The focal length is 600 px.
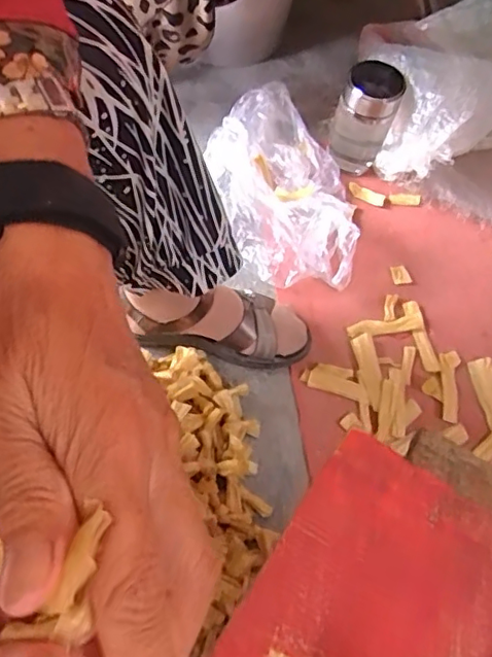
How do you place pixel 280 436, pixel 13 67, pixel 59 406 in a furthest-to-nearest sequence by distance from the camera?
pixel 280 436, pixel 13 67, pixel 59 406

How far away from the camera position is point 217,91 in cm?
89.1

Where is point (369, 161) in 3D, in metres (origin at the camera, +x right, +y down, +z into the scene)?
(0.175, -0.242, 0.841)

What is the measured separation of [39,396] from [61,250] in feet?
0.176

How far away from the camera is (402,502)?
0.801 ft

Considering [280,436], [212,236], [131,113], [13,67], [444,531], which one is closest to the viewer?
[13,67]

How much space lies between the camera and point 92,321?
0.612 ft

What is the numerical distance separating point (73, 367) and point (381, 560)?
14.0 cm

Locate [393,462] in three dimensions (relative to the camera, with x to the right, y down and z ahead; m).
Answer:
(0.060, 0.053, 0.249)

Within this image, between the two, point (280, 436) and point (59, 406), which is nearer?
point (59, 406)

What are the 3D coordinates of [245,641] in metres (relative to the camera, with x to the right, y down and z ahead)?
(0.000, 0.109, 0.219)

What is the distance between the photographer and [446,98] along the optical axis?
28.79 inches

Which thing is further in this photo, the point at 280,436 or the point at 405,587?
the point at 280,436

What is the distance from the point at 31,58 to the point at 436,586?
253 mm

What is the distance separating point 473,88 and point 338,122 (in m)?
0.183

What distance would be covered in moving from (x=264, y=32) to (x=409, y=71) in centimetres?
28.4

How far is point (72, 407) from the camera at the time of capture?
0.171m

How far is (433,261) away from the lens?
0.807 metres

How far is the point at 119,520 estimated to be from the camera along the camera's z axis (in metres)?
0.163

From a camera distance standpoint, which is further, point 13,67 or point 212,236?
point 212,236

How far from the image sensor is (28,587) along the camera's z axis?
0.147 meters

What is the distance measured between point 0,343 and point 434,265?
714mm

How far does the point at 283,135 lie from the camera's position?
0.844 m
